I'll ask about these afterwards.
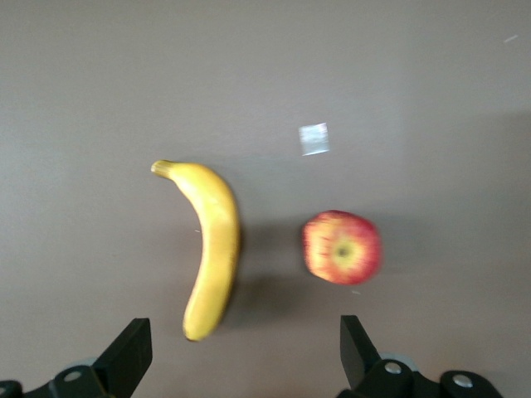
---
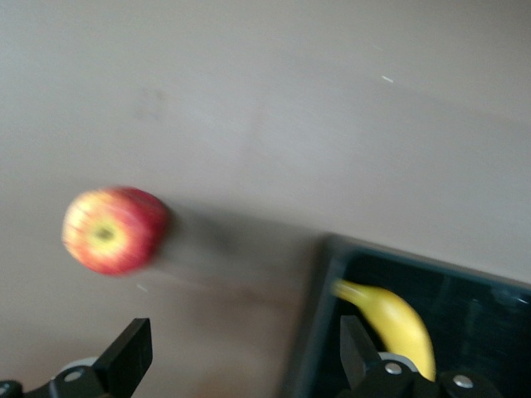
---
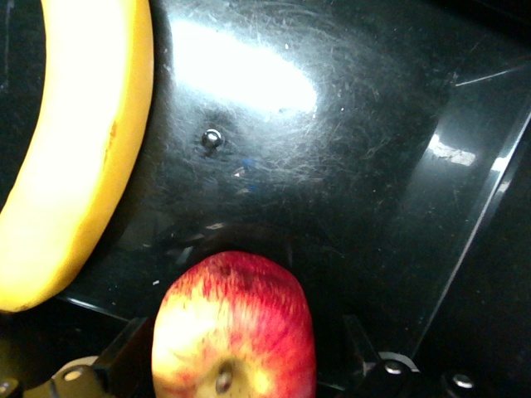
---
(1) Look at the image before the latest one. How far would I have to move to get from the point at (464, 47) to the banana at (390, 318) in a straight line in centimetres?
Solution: 25.0 centimetres
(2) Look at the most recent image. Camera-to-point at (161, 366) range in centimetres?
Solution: 11.2 centimetres
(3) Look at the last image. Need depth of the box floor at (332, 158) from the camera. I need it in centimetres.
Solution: 16.7 centimetres
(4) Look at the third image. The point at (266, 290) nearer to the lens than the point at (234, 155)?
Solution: yes
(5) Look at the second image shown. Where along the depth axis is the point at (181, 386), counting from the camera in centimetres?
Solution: 31.2 centimetres
